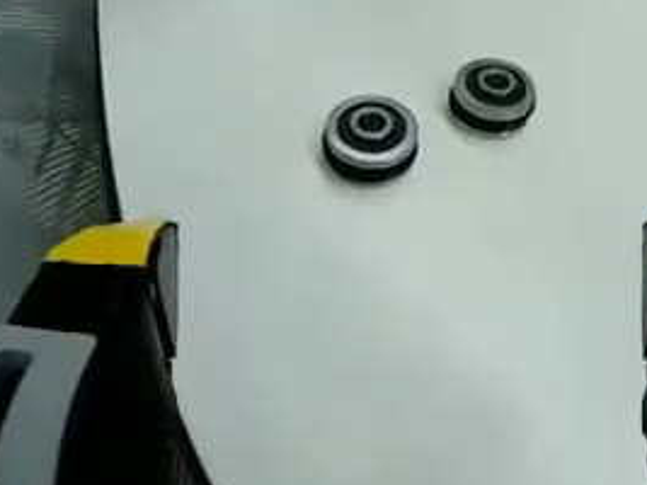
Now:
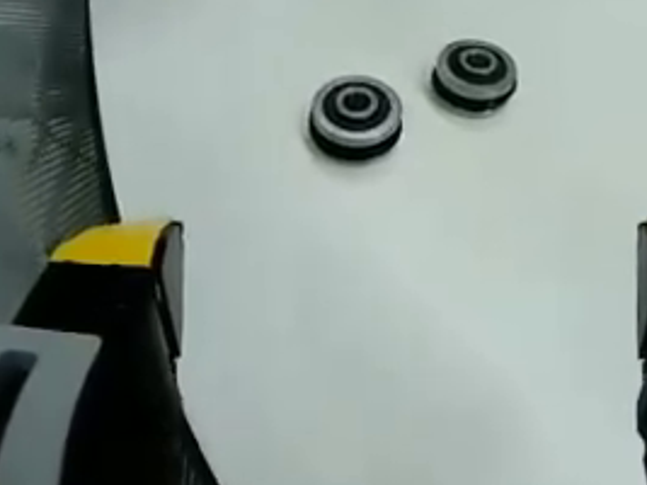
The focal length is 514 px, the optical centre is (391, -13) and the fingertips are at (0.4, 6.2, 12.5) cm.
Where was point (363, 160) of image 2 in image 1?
[377, 182]
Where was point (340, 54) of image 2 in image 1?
[352, 70]
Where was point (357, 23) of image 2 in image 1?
[369, 35]
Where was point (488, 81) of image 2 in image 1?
[506, 102]
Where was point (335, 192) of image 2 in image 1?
[348, 212]
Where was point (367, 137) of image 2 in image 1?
[381, 158]
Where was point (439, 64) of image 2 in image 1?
[457, 84]
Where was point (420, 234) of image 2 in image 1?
[434, 256]
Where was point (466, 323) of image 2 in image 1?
[478, 346]
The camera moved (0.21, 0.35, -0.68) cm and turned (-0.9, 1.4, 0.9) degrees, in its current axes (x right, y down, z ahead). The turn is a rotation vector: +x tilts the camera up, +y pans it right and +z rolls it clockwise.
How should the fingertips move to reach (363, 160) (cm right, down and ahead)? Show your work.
Same point in image 1: (377, 182)
Lens distortion: too large to triangulate
Estimated depth ≈ 22.4 cm
Right of the camera ≈ -1.3 cm
Down from the camera ≈ 7.9 cm
Offset = (right, down, depth) − fingertips = (-1.3, 7.9, 22.4) − (0.4, 6.2, 12.5) = (-1.7, 1.7, 9.9) cm
Is that point where the fingertips would close? no
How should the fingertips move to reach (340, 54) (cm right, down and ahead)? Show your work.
Same point in image 1: (352, 70)
Lens distortion: small
Without the rotation = (352, 70) rotated by (0.9, -1.4, -0.9) degrees = (341, 63)
Parallax in y = 63 − 54 = 9 px, too small to triangulate
Estimated depth ≈ 28.6 cm
Right of the camera = (x − centre x) × depth ÷ focal length = (340 − 391) × 28.6 ÷ 514 = -2.8 cm
Down from the camera = (y − centre y) × depth ÷ focal length = (54 − (-13)) × 28.6 ÷ 514 = 3.7 cm
Offset = (right, down, depth) − fingertips = (-2.8, 3.7, 28.6) − (0.4, 6.2, 12.5) = (-3.2, -2.5, 16.1) cm
Is that point where the fingertips would close? no
